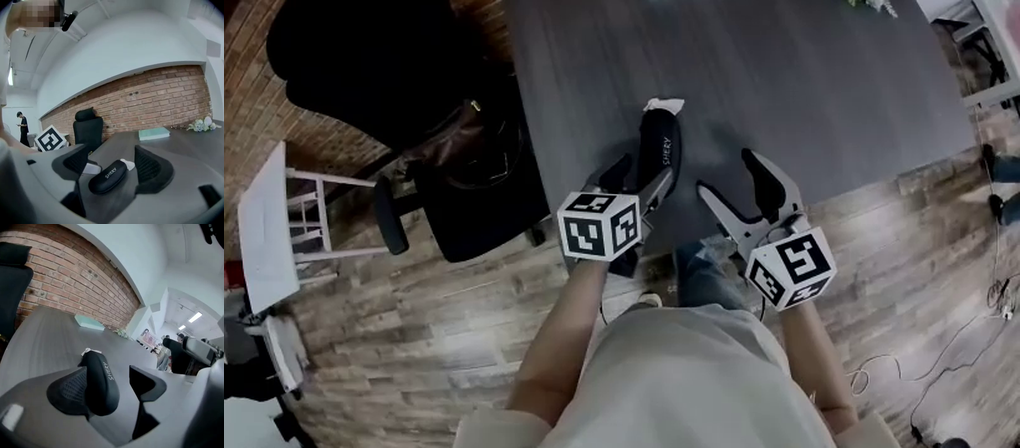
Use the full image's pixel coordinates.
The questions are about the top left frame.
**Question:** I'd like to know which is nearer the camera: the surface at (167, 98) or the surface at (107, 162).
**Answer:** the surface at (107, 162)

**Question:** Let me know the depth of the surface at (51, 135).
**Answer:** 12.4 cm

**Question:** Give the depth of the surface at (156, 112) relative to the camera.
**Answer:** 65.5 cm

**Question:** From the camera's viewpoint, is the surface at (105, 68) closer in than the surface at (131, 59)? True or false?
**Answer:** false

